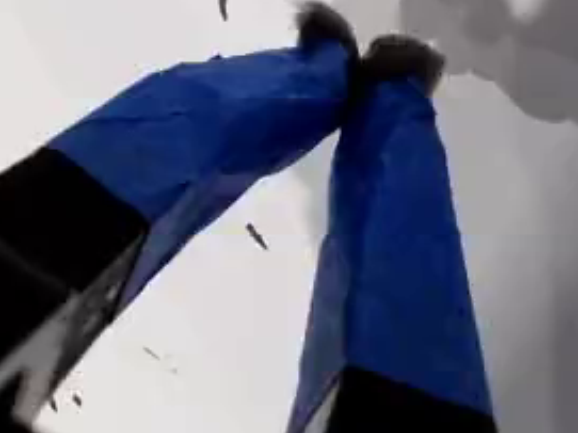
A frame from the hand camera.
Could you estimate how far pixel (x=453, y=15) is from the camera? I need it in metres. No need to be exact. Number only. 0.19
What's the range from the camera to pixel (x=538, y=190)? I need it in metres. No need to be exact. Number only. 0.19
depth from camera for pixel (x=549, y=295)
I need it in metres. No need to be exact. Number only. 0.19
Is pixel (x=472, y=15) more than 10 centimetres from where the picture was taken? Yes.
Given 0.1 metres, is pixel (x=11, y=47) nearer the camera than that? No.
